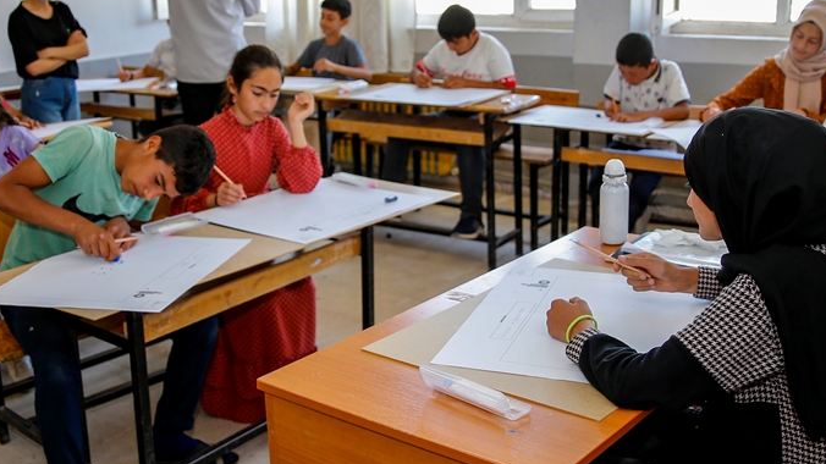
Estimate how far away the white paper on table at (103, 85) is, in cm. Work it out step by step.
Endpoints: (76, 85), (125, 84)
Real size ≈ 31.8 cm
Size in the image = √((125 − 76)² + (85 − 84)²) = 49 px
Focal length ≈ 920 px
Depth = focal length × real size ÷ size in the image = 920 × 31.8 ÷ 49 = 597.1 cm
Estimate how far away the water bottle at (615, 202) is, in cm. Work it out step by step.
Endpoints: (613, 159), (613, 245)
Real size ≈ 19.4 cm
Size in the image = 245 − 159 = 86 px
Depth = focal length × real size ÷ size in the image = 920 × 19.4 ÷ 86 = 207.5 cm
